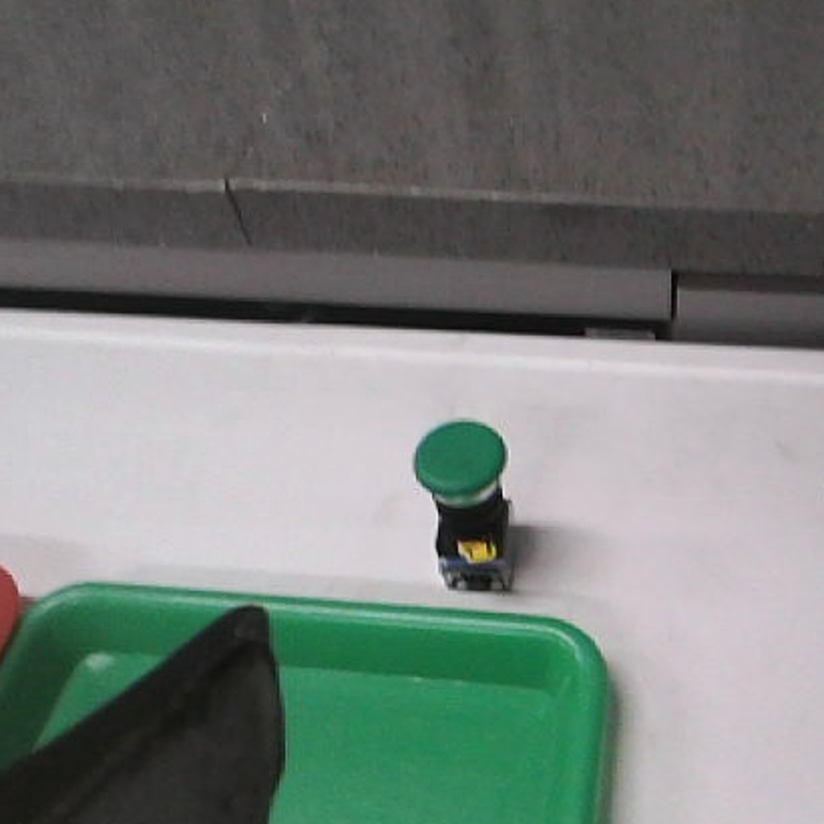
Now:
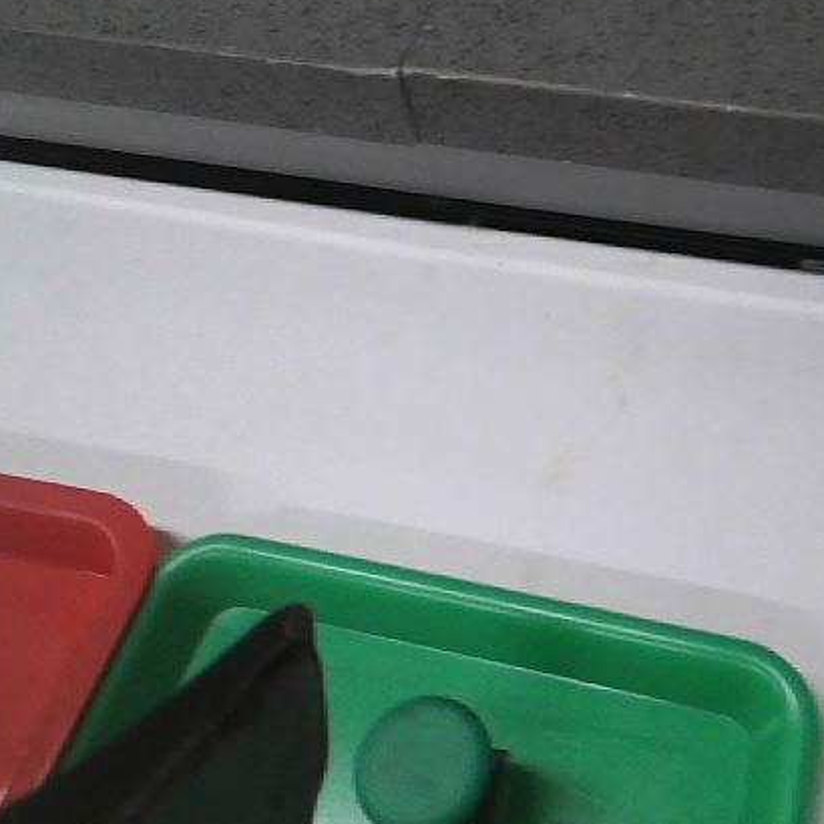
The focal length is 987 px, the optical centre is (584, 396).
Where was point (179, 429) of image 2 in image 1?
[39, 513]
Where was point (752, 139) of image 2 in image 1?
[519, 223]
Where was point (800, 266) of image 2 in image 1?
[585, 334]
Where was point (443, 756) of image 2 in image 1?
hidden
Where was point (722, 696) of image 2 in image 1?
[526, 666]
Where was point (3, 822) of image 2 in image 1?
on the gripper
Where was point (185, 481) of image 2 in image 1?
[45, 555]
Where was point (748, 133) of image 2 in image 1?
[515, 218]
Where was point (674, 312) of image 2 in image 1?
[480, 375]
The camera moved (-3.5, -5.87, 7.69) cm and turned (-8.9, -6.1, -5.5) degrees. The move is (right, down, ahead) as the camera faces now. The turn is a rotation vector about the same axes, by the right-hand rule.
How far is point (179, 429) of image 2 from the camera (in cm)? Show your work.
In image 1: (39, 513)
Lens distortion: small
Without the rotation = (39, 513) rotated by (8.9, 6.1, 5.5) degrees = (169, 312)
Disparity in y = 312 - 429 = -117 px
Pixels from centre = 312 - 396 = -84 px
Depth = (focal length × move down - pixels from centre × move ahead) / disparity = (987 × (-5.87) - (-84) × 7.69) / (-117) = (-5793.69 - (-645.96)) / (-117) = -5147.73 / (-117) = 44.0 cm
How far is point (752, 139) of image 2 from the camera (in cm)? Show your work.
In image 1: (519, 223)
Lens distortion: small
Without the rotation = (519, 223) rotated by (8.9, 6.1, 5.5) degrees = (649, 59)
Disparity in x = 649 - 752 = -103 px
Pixels from centre = 649 - 584 = 65 px
Depth = (focal length × move right - pixels from centre × move ahead) / disparity = (987 × (-3.5) - 65 × 7.69) / (-103) = (-3454.5 - 499.85) / (-103) = -3954.35 / (-103) = 38.4 cm
